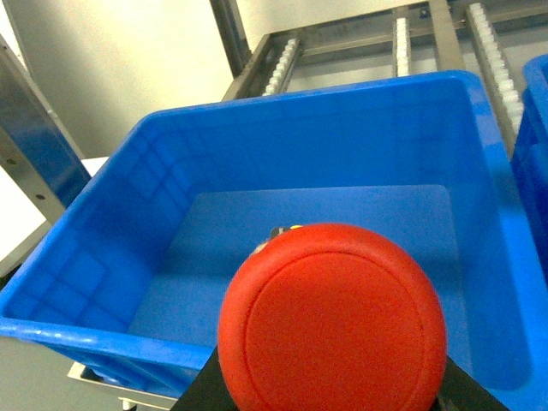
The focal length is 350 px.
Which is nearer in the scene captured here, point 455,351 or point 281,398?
point 281,398

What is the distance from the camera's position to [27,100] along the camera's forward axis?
0.39 metres

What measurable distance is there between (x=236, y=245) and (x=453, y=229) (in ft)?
0.93

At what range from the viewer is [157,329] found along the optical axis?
438mm

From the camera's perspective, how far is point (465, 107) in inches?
13.34

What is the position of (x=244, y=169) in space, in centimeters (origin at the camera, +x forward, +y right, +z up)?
(51.9, -5.6, 6.5)

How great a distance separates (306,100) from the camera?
0.41 metres

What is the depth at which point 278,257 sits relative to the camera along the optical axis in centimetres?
6.2

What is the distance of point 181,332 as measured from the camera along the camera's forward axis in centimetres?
42.6

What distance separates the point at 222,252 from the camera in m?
0.49

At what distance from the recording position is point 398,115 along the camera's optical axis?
394mm

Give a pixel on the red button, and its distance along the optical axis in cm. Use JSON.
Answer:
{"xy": [333, 319], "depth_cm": 6.1}

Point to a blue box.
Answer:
(95, 329)

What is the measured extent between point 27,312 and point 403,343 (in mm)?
395

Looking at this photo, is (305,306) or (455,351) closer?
(305,306)

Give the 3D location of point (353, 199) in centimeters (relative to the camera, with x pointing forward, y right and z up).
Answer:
(48.3, 10.0, 1.8)

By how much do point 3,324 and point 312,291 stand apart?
35.0cm

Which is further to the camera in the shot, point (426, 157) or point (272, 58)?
point (272, 58)

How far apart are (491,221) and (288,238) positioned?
0.810ft
